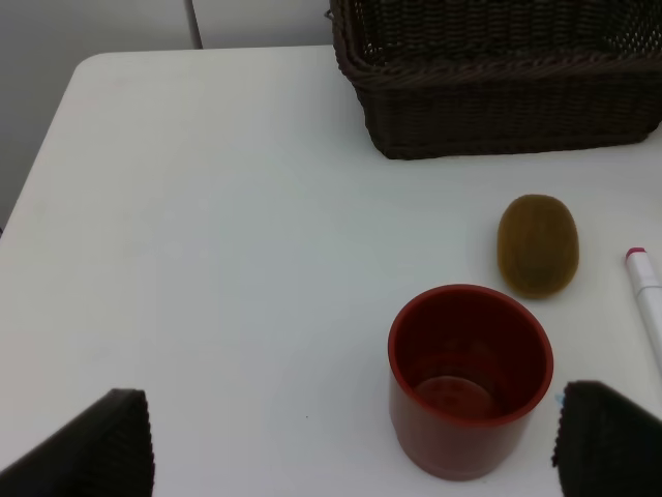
distance from camera to the kiwi at pixel (x=537, y=245)? Report lengths in millimeters.
around 439 millimetres
Estimate the kiwi at pixel (x=537, y=245)'s real width, not how big it looks in the image. Report lengths in millimeters.
around 55 millimetres
Estimate depth: the cup at pixel (x=471, y=378). Report lengths in millimeters.
around 398 millimetres
The cup at pixel (x=471, y=378) is how far from the kiwi at pixel (x=537, y=245)? Report lengths in millimeters.
around 108 millimetres
